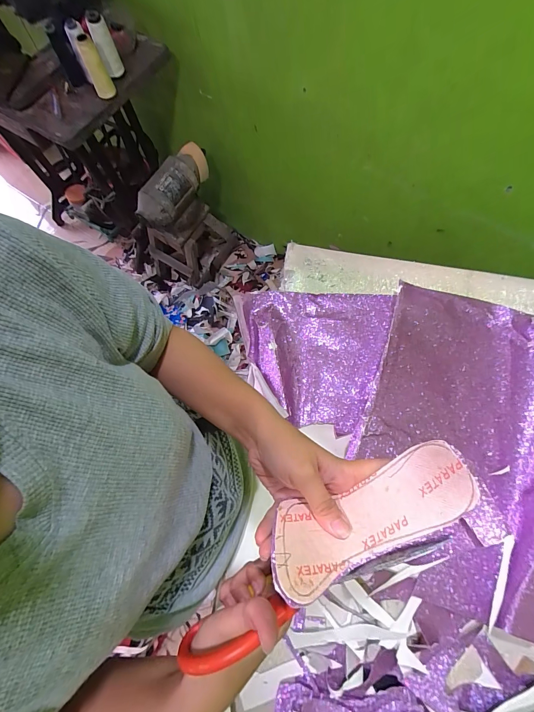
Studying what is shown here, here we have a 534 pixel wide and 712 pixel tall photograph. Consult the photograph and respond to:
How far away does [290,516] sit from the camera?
250mm

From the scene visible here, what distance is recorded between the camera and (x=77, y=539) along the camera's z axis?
20.5 cm

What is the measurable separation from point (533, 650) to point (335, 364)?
1.536 ft

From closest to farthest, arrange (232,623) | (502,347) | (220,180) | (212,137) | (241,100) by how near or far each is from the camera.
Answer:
(232,623) → (502,347) → (241,100) → (212,137) → (220,180)

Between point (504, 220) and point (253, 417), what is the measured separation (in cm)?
81.2

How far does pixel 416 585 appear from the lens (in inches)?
17.63

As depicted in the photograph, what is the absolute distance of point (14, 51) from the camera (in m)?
0.858

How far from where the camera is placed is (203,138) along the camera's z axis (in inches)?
48.54

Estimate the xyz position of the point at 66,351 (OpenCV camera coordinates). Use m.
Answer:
(-0.130, -0.003, 0.210)

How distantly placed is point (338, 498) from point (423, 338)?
1.162ft

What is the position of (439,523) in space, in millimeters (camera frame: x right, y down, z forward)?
(112, 108, 210)

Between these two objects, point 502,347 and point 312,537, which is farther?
point 502,347

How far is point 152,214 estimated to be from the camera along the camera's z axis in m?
1.038

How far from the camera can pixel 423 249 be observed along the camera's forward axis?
36.60 inches

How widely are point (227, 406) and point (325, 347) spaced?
1.003 ft

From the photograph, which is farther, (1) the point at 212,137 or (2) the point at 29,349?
(1) the point at 212,137

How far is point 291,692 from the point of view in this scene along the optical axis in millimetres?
431

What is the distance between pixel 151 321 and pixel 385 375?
1.120 ft

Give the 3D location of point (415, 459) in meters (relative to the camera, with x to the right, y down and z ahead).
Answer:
(0.105, 0.073, 0.228)

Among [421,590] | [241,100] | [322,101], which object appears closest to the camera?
[421,590]

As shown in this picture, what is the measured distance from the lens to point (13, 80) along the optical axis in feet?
2.904

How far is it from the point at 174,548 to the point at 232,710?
0.354 m

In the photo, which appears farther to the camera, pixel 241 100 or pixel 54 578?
pixel 241 100
